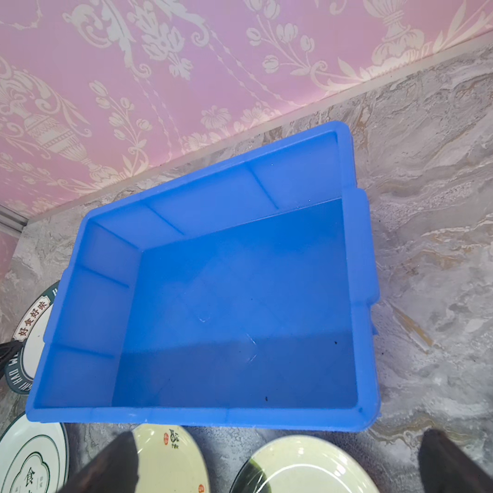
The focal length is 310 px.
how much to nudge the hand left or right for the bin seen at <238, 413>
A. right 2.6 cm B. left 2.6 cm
B. left 2.6 cm
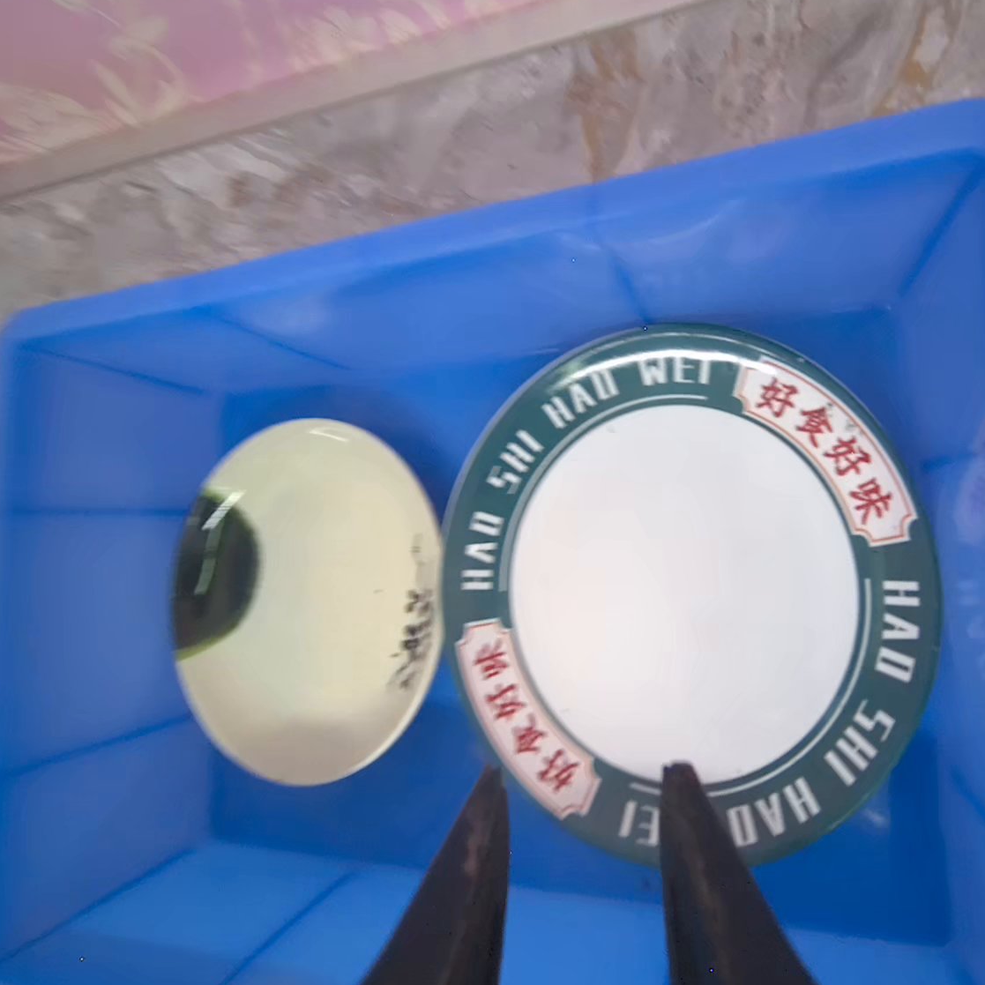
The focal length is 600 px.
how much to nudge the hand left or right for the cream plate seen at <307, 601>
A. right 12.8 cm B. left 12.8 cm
B. left 12.8 cm
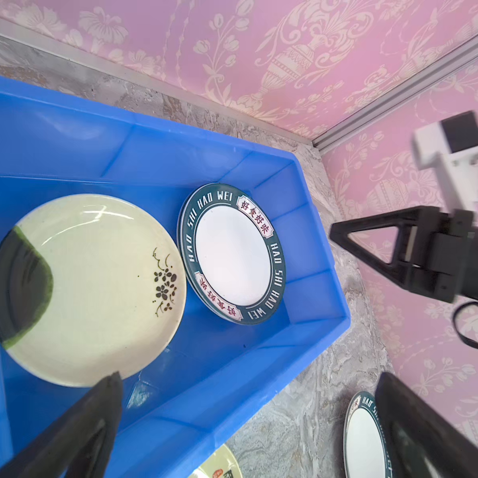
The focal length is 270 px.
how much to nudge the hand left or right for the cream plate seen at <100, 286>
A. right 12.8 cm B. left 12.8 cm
B. left 12.8 cm
